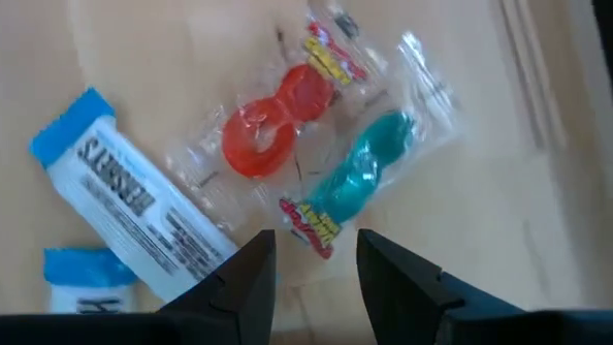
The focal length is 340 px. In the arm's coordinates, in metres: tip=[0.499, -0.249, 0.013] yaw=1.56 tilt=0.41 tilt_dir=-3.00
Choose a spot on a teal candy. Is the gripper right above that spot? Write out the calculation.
Teal candy: pixel (343, 192)
Spot straight below the gripper: (322, 241)
Error right in the image: about 0.007 m
Error up in the image: about 0.017 m
Image right, in the arm's axes = (cos(yaw), sin(yaw)) = (cos(1.56), sin(1.56)) = (0.011, 1.000)
Image up, in the arm's axes = (-sin(yaw), cos(yaw)) = (-1.000, 0.011)
Move = error right * image right + error up * image up = 0.007 * (0.011, 1.000) + 0.017 * (-1.000, 0.011) = (-0.017, 0.007) m
Goal = tip + move = (0.499, -0.249) + (-0.017, 0.007) = (0.482, -0.242) m
Length of the move = sqrt((-0.017)^2 + 0.007^2) = 0.018 m
Lined up (within 0.02 m)? 0.018 < 0.02, so yes
